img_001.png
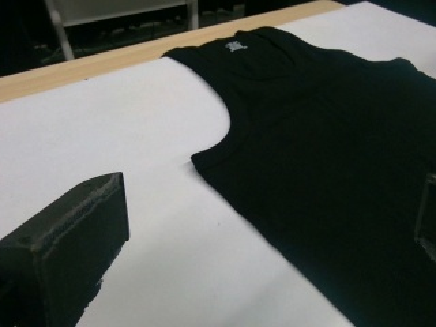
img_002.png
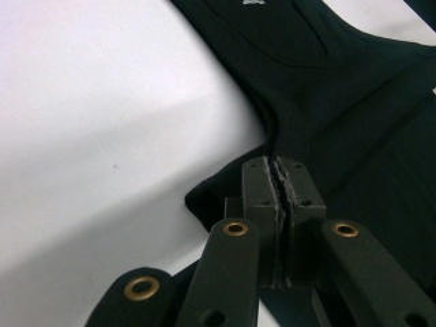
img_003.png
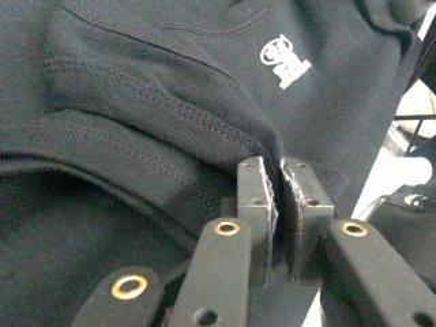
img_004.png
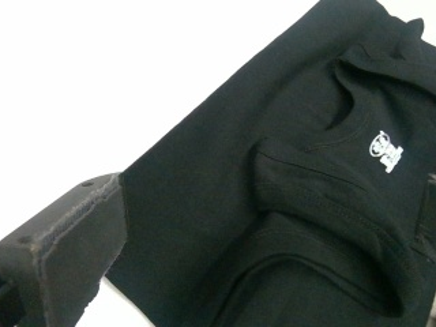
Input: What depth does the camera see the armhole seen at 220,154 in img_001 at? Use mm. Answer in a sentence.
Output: The armhole seen at 220,154 in img_001 has a depth from the camera of 271 mm.
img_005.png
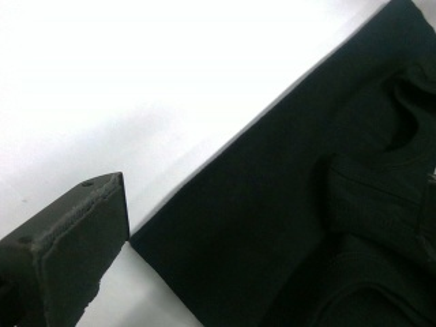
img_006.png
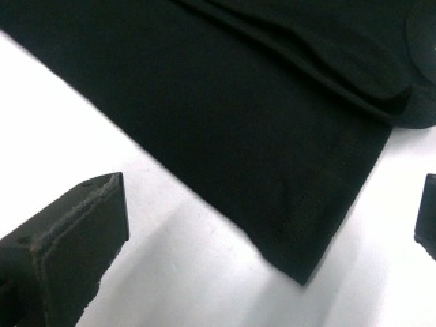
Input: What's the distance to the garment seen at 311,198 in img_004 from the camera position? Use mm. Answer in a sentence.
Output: The garment seen at 311,198 in img_004 sits 173 mm from the camera.
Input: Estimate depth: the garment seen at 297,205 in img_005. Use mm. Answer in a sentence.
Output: The garment seen at 297,205 in img_005 appears at a camera distance of 177 mm.
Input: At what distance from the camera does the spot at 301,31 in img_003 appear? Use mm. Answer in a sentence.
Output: The camera sees the spot at 301,31 in img_003 at a depth of 162 mm.
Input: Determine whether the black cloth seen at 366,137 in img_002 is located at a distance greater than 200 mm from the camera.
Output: yes
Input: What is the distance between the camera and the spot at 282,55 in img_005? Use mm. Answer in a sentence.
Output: The estimated depth of the spot at 282,55 in img_005 from the camera is 240 mm.
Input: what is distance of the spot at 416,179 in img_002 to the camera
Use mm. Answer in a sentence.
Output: From the lens, the spot at 416,179 in img_002 is about 245 mm away.
